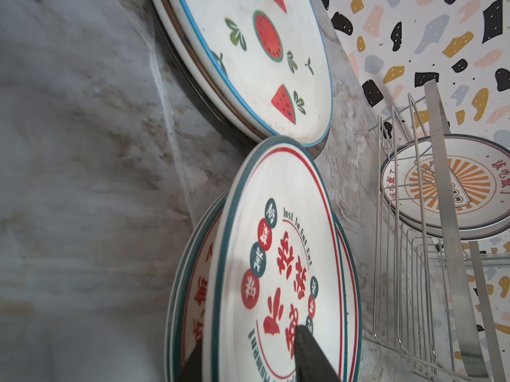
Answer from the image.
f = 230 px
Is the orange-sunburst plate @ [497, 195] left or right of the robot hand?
right
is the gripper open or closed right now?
it's at least partly open, since there's a gap between its dark fingers.
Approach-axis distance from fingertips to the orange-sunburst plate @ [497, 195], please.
about 226 mm
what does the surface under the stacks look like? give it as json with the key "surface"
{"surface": "grey marble-patterned"}
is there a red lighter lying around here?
no, there isn't one
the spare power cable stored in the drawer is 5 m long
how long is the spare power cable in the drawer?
the spare power cable is 5 m long.
